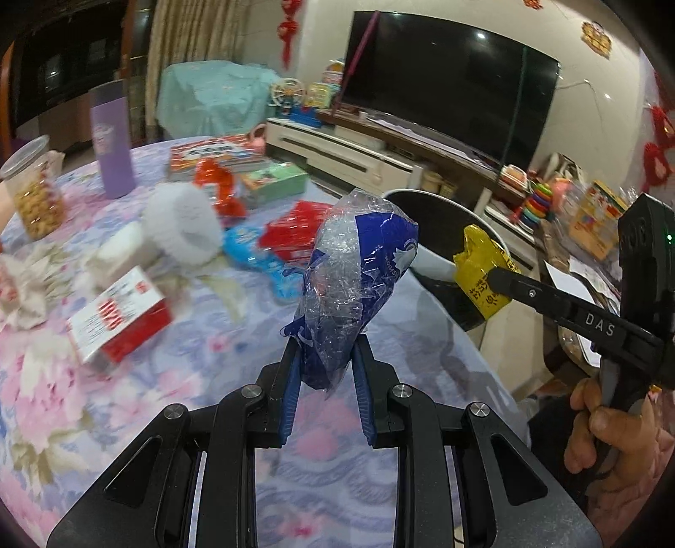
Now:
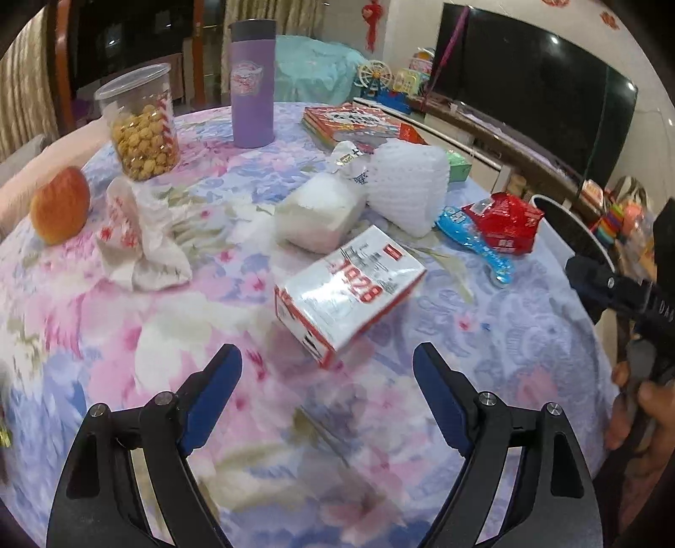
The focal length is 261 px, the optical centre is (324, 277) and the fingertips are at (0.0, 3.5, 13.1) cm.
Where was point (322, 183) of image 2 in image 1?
[123, 233]
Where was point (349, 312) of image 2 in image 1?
[98, 338]
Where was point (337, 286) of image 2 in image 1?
[98, 319]
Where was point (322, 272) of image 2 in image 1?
[92, 309]
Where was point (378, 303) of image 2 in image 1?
[117, 330]
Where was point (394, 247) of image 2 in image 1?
[142, 283]
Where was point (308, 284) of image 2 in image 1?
[82, 319]
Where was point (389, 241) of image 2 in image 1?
[142, 278]
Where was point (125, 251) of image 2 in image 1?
[13, 303]
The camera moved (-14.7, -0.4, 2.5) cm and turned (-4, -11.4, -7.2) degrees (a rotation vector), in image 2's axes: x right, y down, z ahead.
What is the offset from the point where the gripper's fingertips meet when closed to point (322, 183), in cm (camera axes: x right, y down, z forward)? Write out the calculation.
Same point in image 1: (123, 233)
Lens distortion: too large to triangulate
Depth by eye ≈ 20.5 cm
Right of the camera ≈ -0.2 cm
Down from the camera ≈ -7.8 cm
From the fingertips = (right, down, depth) - fingertips = (-0.2, -7.8, 20.5) - (0.0, 3.5, 13.1) = (-0.2, -11.3, 7.4) cm
If I closed now, would that point be between the fingertips? no
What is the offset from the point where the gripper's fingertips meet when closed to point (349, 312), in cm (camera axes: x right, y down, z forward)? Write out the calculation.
Same point in image 1: (98, 338)
Lens distortion: too large to triangulate
Depth by eye ≈ 13.3 cm
Right of the camera = (x - centre x) · depth / focal length = (349 - 324) · 13.3 / 261 = 1.3 cm
Down from the camera = (y - centre y) · depth / focal length = (312 - 277) · 13.3 / 261 = 1.8 cm
From the fingertips = (right, down, depth) - fingertips = (1.3, 1.8, 13.3) - (0.0, 3.5, 13.1) = (1.3, -1.7, 0.2) cm
If I closed now, would that point be between the fingertips? maybe
